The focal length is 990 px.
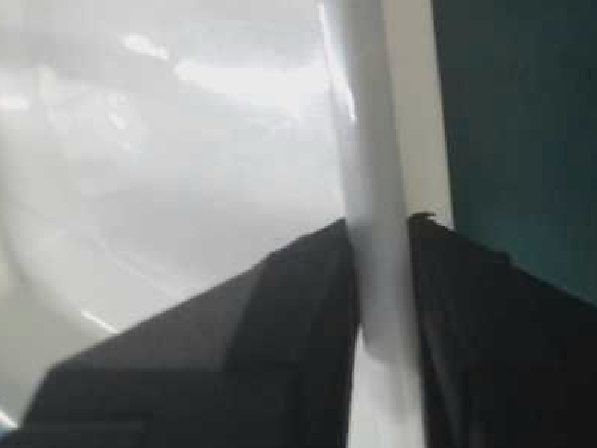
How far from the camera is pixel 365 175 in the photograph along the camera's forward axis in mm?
137

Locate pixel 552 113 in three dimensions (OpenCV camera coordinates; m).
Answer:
(0.041, -0.018, 0.156)

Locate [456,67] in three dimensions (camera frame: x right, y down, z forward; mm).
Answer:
(27, -27, 169)

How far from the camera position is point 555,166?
160mm

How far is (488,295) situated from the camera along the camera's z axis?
0.105 meters

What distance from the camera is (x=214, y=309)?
0.347 feet

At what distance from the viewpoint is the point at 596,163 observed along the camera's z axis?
153mm

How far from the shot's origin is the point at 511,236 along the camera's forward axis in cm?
17.5

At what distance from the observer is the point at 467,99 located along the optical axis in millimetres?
170

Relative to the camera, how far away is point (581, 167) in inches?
6.14

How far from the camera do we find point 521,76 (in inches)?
6.23
